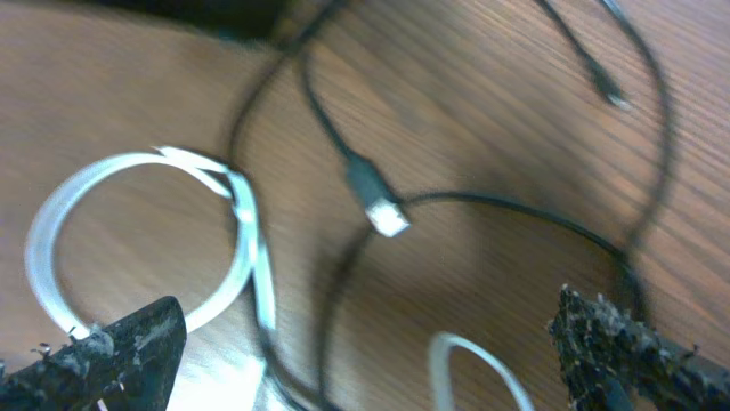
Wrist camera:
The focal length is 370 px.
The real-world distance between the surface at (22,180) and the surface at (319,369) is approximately 173 mm.
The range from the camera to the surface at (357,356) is 164 mm.
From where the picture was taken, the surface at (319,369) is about 162 mm away.
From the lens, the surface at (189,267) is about 173 mm away.
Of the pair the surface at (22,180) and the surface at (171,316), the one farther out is the surface at (22,180).
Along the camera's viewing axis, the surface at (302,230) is 180 mm out.
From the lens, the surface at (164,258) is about 173 mm away.
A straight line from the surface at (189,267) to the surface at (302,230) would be 55 mm long.
